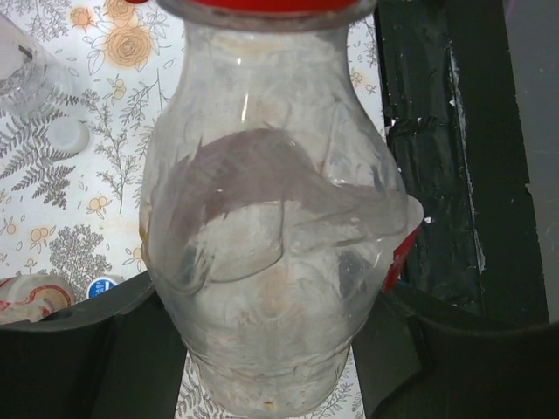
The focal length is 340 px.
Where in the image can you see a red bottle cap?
(253,7)

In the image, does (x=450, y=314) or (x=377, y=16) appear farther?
(x=377, y=16)

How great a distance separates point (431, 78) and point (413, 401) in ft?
1.05

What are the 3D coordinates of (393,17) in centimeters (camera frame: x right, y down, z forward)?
(11.6, -18.7, 32.6)

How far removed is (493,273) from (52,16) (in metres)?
0.48

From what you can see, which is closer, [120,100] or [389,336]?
[389,336]

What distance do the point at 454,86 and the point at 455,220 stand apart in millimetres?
125

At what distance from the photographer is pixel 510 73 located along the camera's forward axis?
12.48 inches

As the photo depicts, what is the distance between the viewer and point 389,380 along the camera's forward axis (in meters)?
0.09

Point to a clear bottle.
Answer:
[271, 227]

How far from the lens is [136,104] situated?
318 mm

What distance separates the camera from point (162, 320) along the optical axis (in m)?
0.10

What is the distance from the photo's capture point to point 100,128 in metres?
0.32

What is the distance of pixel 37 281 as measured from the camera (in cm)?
28.2

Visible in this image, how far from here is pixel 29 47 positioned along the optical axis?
26.3 cm

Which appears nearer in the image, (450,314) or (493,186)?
(450,314)

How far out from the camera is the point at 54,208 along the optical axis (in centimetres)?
31.0

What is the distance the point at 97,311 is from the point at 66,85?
12.69 inches

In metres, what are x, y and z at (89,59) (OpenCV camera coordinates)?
(-0.174, -0.146, 0.323)
